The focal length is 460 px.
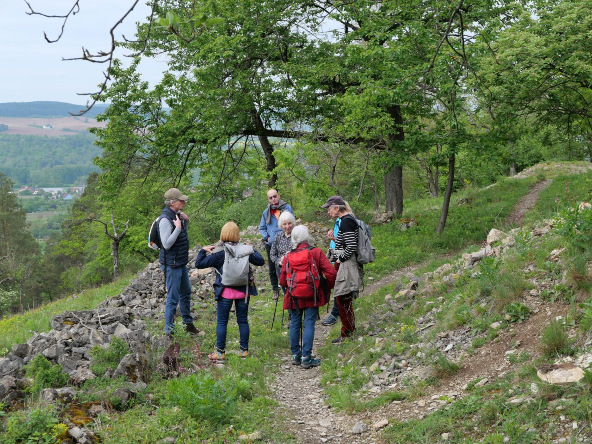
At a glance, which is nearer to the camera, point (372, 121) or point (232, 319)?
point (232, 319)

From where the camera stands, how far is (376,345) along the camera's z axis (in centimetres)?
627

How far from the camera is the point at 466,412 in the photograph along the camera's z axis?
3.94 meters

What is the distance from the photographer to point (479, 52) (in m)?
10.6

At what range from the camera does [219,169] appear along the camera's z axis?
676 inches

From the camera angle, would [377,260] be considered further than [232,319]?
Yes

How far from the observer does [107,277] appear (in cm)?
4644

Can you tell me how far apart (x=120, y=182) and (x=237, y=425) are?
12742 mm

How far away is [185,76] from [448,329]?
42.9ft

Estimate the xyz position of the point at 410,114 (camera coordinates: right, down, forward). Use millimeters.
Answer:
(3517, -3290, 14164)

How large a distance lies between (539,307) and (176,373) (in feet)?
13.9

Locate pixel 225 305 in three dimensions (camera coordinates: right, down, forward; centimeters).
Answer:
(-98, 116, 641)

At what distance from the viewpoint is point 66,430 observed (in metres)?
3.86

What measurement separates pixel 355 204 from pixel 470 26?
22.7 feet

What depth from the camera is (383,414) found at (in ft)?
15.1

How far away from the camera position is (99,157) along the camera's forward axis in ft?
54.6

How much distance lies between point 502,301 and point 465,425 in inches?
82.0

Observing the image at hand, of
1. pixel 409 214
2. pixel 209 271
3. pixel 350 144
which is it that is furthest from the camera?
pixel 409 214

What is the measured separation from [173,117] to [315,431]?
42.0 feet

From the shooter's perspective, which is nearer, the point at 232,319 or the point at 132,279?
the point at 232,319

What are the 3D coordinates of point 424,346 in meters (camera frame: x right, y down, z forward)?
(1.57, 1.52, 5.66)

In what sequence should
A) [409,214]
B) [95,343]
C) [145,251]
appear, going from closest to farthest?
[95,343] < [409,214] < [145,251]

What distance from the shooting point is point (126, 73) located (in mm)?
15195
